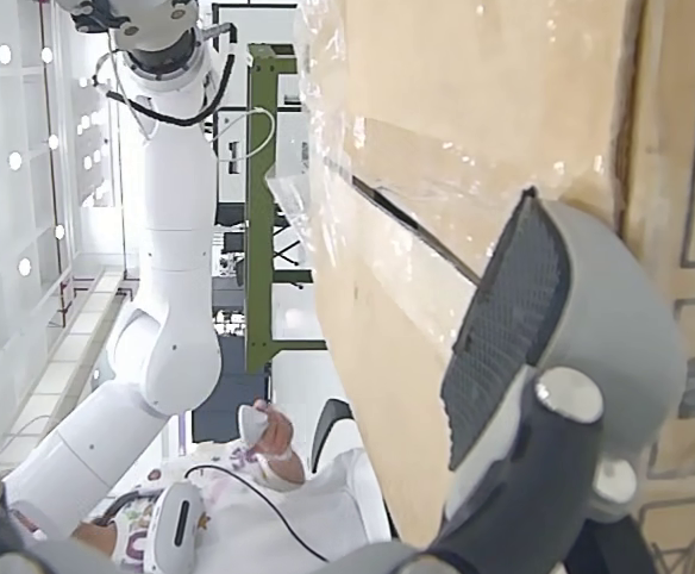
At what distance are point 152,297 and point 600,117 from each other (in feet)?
1.90

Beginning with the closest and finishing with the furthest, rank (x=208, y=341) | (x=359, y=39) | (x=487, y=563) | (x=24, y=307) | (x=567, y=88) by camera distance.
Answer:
(x=487, y=563) < (x=567, y=88) < (x=359, y=39) < (x=208, y=341) < (x=24, y=307)

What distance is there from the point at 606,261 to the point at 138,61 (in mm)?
459

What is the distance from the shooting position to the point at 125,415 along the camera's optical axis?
1.998ft

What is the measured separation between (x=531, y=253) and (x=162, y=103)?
472 mm

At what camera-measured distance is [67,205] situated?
22.593 ft

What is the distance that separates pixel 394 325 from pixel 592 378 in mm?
141

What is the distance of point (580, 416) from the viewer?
0.255ft

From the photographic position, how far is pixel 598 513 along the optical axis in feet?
0.27

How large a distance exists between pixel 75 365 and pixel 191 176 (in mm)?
6836

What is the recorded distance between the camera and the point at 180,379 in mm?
620

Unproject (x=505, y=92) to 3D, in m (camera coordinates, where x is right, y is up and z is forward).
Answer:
(0.031, 0.039, 0.115)

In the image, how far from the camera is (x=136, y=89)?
0.47 metres

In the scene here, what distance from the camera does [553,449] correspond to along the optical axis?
2.96 inches

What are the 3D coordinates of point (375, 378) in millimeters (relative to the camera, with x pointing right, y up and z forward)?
(10, -38, 258)

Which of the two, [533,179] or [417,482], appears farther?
[417,482]

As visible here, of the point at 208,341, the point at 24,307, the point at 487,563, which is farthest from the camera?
the point at 24,307

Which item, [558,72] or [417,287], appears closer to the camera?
[558,72]

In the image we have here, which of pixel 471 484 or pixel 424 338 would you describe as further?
pixel 424 338

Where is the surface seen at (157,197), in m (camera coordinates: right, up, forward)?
(-0.192, 0.089, 0.545)

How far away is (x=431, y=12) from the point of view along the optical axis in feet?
0.49

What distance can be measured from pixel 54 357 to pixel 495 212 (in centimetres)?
752.0

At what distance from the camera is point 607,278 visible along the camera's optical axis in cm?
8.4
